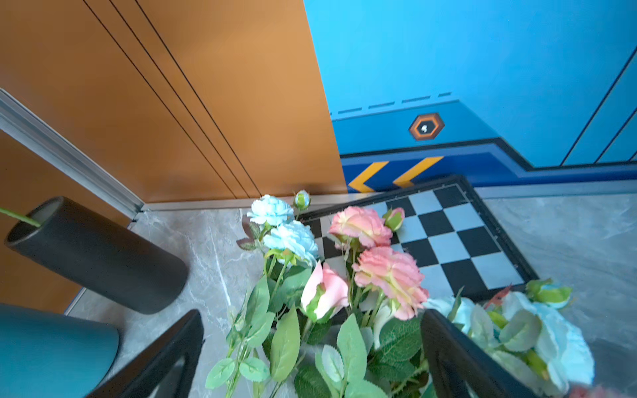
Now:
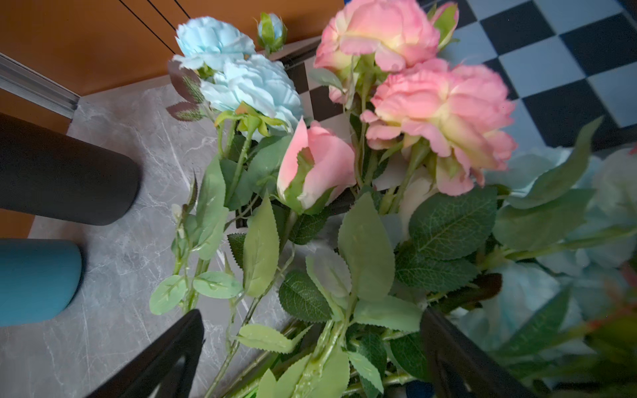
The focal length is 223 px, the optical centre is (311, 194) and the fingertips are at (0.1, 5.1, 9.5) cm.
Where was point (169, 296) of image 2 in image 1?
[221, 374]
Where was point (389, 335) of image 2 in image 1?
out of view
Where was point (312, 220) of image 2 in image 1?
[319, 327]
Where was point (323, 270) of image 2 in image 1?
[327, 361]
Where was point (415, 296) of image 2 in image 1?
[381, 382]
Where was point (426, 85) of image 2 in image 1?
[380, 262]
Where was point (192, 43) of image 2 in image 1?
[262, 210]
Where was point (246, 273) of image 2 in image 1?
[272, 363]
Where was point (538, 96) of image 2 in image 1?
[448, 264]
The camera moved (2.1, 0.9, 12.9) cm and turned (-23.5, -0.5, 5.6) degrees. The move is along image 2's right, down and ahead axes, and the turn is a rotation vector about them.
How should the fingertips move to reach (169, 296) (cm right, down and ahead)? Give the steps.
Same point in image 1: (221, 374)
Lens distortion: small
With the camera's turn undone = (221, 374) rotated by (23.5, 0.5, -5.6) degrees = (251, 261)
Shift in x = 251 - 169 = 82 px
Pixels from centre = 251 - 311 = -60 px
Depth = (focal length × move right - pixels from centre × move ahead) / shift = (223 × 2.1 - (-60) × 12.9) / 82 = (468.3 - (-774)) / 82 = 1242.3 / 82 = 15.1 cm
Right of the camera ≈ -9.6 cm
Down from the camera ≈ 6.4 cm
From the fingertips = (right, down, depth) - fingertips = (-9.6, 6.4, 15.1) - (0.1, 5.1, 9.5) = (-9.7, 1.3, 5.6) cm
Between the fingers? no
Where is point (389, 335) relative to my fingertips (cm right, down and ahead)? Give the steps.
Same point in image 1: out of view, so can't triangulate
Estimated depth ≈ 14.2 cm
Right of the camera ≈ 5.0 cm
Down from the camera ≈ 8.4 cm
From the fingertips = (right, down, depth) - fingertips = (5.0, 8.4, 14.2) - (0.1, 5.1, 9.5) = (4.9, 3.3, 4.7) cm
Between the fingers? no
